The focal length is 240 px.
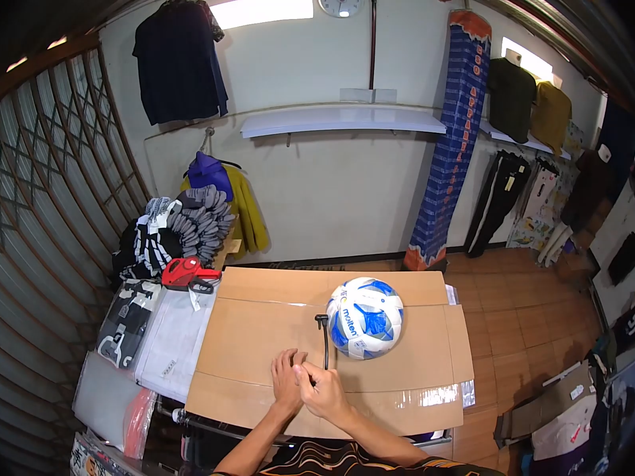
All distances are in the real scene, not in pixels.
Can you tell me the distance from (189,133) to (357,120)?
3.720 ft

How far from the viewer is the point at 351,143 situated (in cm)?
156.3

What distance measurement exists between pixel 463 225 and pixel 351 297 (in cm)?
172.5

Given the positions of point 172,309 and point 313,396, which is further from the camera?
point 172,309

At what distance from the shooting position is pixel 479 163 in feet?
5.131

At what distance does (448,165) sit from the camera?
1.301 metres

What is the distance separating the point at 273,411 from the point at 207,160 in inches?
48.51

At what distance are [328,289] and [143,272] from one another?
0.839 meters

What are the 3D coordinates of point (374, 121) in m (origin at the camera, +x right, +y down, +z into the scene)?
(0.376, -0.757, 1.432)

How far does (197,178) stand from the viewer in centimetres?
127.3

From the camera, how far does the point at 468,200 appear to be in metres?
1.670

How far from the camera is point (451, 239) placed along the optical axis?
1880 mm

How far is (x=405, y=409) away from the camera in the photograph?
0.470 m

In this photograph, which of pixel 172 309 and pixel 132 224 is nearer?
pixel 172 309

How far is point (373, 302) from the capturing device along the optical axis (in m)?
0.537

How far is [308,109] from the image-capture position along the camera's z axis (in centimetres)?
135.4

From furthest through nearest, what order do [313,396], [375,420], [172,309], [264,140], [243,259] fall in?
1. [243,259]
2. [264,140]
3. [172,309]
4. [375,420]
5. [313,396]

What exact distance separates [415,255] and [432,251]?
0.614 ft

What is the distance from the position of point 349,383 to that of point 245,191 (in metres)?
1.241

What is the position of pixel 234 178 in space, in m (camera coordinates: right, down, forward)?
(-0.488, -0.356, 1.357)

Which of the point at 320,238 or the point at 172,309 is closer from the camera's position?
the point at 172,309

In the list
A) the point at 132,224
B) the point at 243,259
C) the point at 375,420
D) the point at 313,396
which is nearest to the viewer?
the point at 313,396

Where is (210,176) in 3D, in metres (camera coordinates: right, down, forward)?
(-0.587, -0.344, 1.223)
